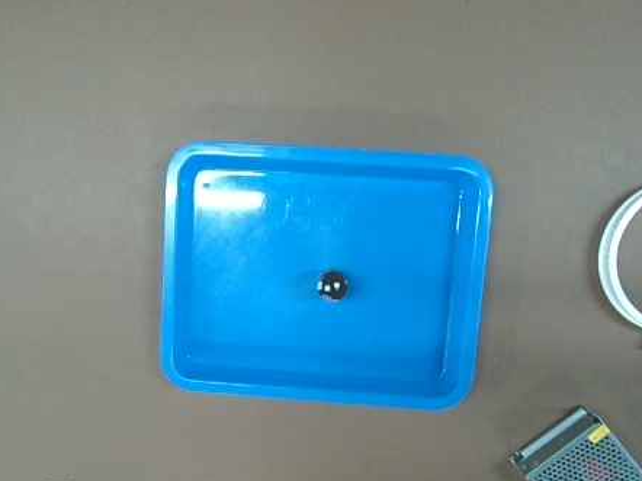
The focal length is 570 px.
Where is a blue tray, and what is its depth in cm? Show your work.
Location: (265, 218)
Edges: (164, 262), (482, 285)
Size in the image = sqrt((482 - 164)^2 + (285 - 262)^2) = 319 px
Real size ≈ 33.4 cm
Depth = focal length * real size / size in the image = 570 * 33.4 / 319 = 59.7 cm
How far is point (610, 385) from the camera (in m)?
0.615
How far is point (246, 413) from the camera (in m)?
0.645
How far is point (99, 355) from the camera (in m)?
0.646
